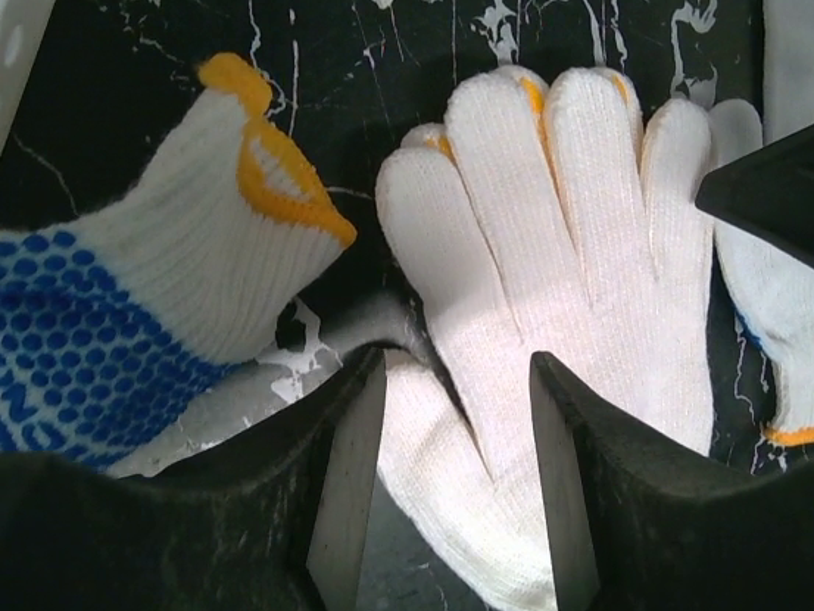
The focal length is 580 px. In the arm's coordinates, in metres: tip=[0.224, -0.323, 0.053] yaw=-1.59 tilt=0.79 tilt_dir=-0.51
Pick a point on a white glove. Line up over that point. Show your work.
White glove: pixel (590, 274)
Spot straight below the gripper: (402, 325)
Error right in the image ≈ 0.061 m
Error up in the image ≈ 0.015 m
Image right, in the arm's axes = (cos(yaw), sin(yaw)) = (cos(-1.59), sin(-1.59)) = (-0.019, -1.000)
Image up, in the arm's axes = (-sin(yaw), cos(yaw)) = (1.000, -0.019)
Move = error right × image right + error up × image up = 0.061 × (-0.019, -1.000) + 0.015 × (1.000, -0.019) = (0.014, -0.061) m
Goal = tip + move = (0.224, -0.323) + (0.014, -0.061) = (0.238, -0.384) m
Distance to move = √(0.014² + (-0.061)²) = 0.063 m
Lined up to begin with (within 0.02 m)? 0.063 ≥ 0.02, so no
